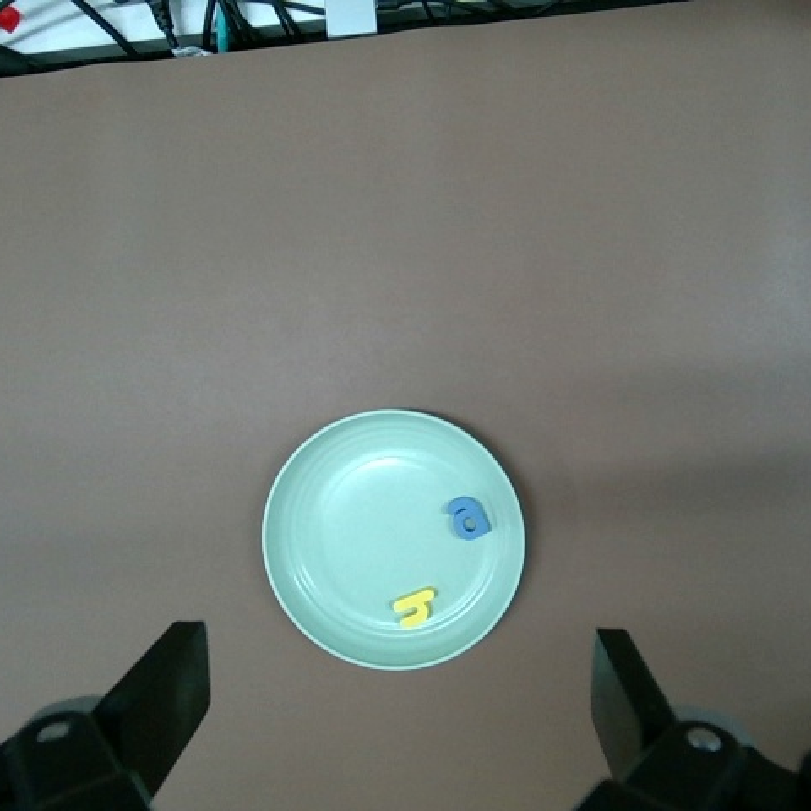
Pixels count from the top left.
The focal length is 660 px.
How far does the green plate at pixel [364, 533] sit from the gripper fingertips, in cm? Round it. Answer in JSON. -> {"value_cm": 36}
